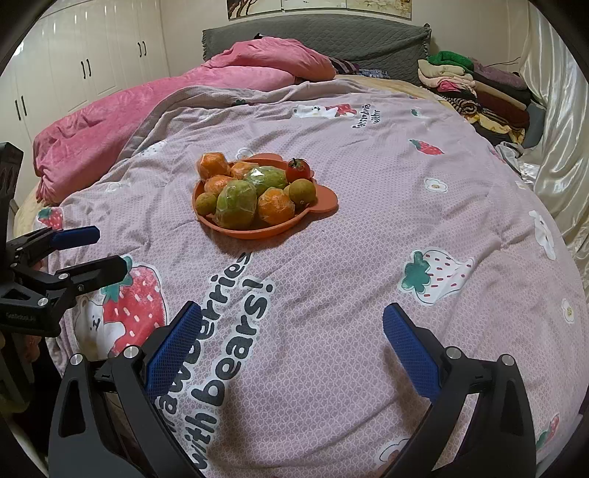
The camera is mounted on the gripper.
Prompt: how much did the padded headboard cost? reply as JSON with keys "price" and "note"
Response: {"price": null, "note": "can't tell the price from a photo"}

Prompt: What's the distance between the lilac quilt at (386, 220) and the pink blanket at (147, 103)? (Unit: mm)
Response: 577 mm

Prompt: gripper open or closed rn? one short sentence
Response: The gripper is open, with a wide gap between its blue-padded fingers.

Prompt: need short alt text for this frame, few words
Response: Gripper facing a plate of produce on a bed

